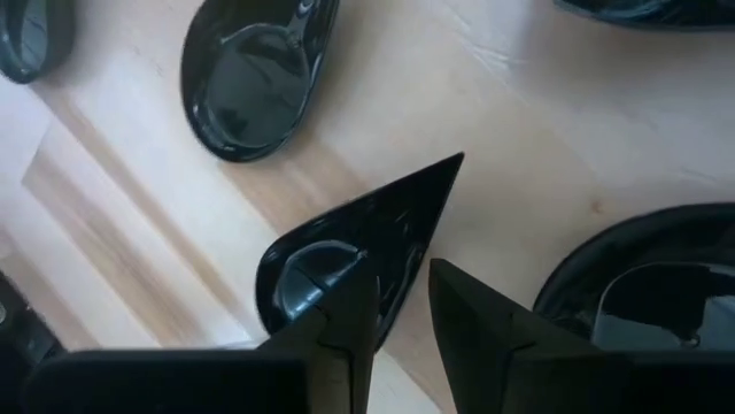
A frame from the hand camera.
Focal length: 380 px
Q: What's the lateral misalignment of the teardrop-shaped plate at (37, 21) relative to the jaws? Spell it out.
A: Fourteen centimetres left.
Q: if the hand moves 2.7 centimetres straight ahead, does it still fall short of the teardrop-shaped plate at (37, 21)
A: Yes.
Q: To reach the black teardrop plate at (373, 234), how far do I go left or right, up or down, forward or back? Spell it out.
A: One centimetre left / one centimetre up / one centimetre forward.
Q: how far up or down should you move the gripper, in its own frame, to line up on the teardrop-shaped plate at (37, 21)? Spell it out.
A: Seven centimetres up.
